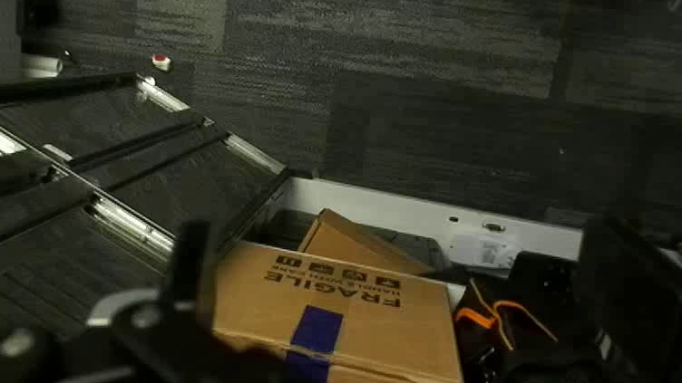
(1) Need to know the nearer one: the spot at pixel column 555, row 77 or the spot at pixel column 21, row 173.
a) the spot at pixel column 21, row 173
b) the spot at pixel column 555, row 77
Solution: a) the spot at pixel column 21, row 173
(2) Quick sanity check: the spot at pixel column 666, row 45 more than 2.1 ft out from the camera?
a) No
b) Yes
Solution: b) Yes
(3) Distance of the spot at pixel column 234, row 320 from the lens?
a) 2.4 ft
b) 1.4 ft
c) 4.2 ft
Solution: a) 2.4 ft
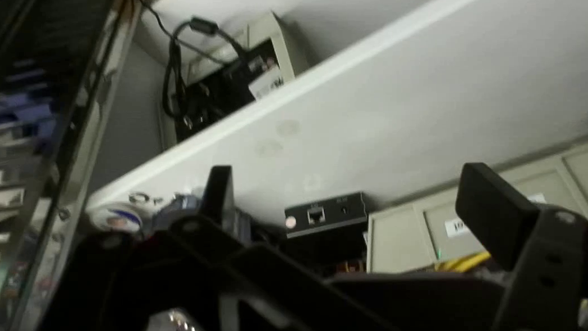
(4) Need to know the nearer one: the spot at pixel column 251, row 125 or the spot at pixel column 154, row 200.
a) the spot at pixel column 251, row 125
b) the spot at pixel column 154, row 200
Solution: a) the spot at pixel column 251, row 125
(5) Quick sanity check: the spot at pixel column 79, row 8 more than 1 ft out from the camera?
a) Yes
b) No
Solution: a) Yes
(6) Distance of the spot at pixel column 81, row 77 from the lens?
a) 0.9 ft
b) 2.5 ft
c) 1.5 ft
Solution: c) 1.5 ft
